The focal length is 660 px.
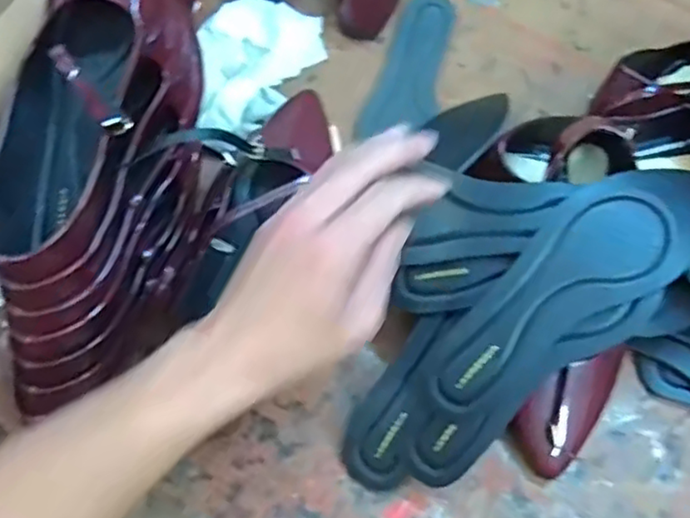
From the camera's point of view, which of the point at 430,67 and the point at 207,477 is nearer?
the point at 207,477

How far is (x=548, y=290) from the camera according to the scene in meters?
0.451

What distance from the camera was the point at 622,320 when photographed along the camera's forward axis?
45.1cm

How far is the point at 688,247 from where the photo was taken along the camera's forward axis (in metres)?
0.449

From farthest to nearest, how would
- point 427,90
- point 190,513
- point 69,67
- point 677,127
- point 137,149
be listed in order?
point 427,90 → point 677,127 → point 190,513 → point 137,149 → point 69,67

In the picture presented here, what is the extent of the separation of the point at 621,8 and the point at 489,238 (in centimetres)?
41.2

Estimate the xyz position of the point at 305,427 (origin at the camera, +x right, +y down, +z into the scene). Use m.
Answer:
(-0.030, 0.128, 0.516)

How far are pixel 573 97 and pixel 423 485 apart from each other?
1.314 feet

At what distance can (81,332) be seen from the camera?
442mm

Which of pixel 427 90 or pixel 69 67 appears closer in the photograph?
pixel 69 67

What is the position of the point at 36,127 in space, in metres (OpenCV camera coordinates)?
(-0.204, -0.087, 0.433)

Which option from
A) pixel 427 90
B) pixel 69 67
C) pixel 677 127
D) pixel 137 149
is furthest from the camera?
pixel 427 90

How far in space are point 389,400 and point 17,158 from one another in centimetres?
30.3

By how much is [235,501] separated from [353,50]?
446 millimetres

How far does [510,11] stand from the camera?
2.341 ft

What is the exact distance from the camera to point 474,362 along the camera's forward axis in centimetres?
45.4

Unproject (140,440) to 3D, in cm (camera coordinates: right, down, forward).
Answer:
(-9.7, 8.6, 32.1)

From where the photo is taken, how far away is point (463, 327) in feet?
1.523

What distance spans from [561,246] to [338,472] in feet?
0.758

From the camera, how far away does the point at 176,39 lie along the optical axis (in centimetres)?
46.2

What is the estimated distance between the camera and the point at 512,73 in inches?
25.84

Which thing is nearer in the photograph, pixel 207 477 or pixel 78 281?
pixel 78 281

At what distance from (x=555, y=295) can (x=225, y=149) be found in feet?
0.985
